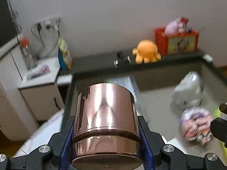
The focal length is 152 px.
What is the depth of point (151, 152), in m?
0.070
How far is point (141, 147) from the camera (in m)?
0.081
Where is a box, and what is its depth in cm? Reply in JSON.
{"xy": [224, 78], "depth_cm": 20.6}
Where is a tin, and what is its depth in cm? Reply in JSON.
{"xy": [106, 127], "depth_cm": 7.6}
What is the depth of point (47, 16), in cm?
106.2
